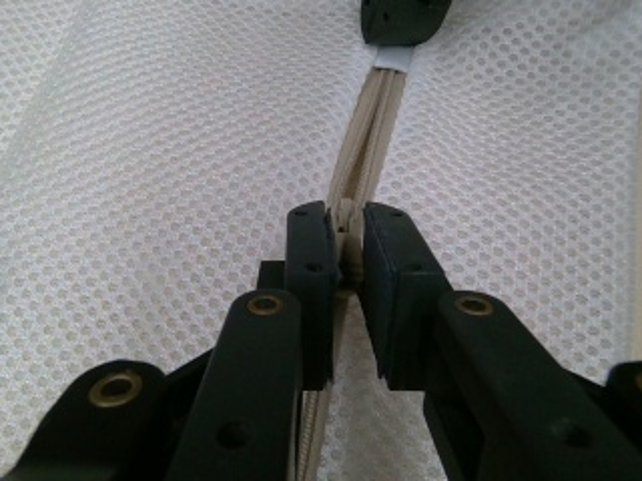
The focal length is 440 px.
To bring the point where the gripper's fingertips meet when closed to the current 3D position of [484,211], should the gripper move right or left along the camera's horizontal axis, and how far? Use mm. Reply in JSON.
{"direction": "right", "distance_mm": 41}

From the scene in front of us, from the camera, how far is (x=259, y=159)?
13.8 cm

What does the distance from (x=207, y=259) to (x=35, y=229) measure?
0.05 m

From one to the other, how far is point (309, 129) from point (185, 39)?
0.06m

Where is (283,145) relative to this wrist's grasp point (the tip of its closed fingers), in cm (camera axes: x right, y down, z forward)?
(-2.0, -3.3, 2.9)

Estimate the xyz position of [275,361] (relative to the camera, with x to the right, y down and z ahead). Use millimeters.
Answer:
(-6, 16, 58)

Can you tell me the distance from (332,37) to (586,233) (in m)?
0.11

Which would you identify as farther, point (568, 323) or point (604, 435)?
point (568, 323)

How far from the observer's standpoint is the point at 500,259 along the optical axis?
4.95 inches

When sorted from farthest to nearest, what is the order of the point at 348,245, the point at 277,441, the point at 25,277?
1. the point at 25,277
2. the point at 348,245
3. the point at 277,441

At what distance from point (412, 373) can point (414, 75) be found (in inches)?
4.24

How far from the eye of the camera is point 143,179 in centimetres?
13.5

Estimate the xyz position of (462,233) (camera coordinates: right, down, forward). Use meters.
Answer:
(0.042, -0.002, 0.128)

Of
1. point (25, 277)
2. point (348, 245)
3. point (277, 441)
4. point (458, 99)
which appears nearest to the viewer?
point (277, 441)

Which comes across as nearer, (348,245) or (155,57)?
(348,245)

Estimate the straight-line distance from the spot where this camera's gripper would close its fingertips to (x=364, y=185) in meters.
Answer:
0.03

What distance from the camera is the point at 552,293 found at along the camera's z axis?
12.2 cm

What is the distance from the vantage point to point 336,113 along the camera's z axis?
0.475ft

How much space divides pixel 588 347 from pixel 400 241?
0.07 m

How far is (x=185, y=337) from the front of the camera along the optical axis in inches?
4.69

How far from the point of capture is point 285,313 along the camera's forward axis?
0.223 feet

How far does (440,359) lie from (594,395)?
0.073ft

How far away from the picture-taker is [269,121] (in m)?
0.14

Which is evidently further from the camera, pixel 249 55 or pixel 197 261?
pixel 249 55

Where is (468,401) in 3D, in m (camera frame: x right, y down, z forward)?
(0.021, 0.022, 0.061)

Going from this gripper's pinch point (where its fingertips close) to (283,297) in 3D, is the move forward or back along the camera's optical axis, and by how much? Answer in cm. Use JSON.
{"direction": "back", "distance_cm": 4.0}

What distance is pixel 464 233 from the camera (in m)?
0.13
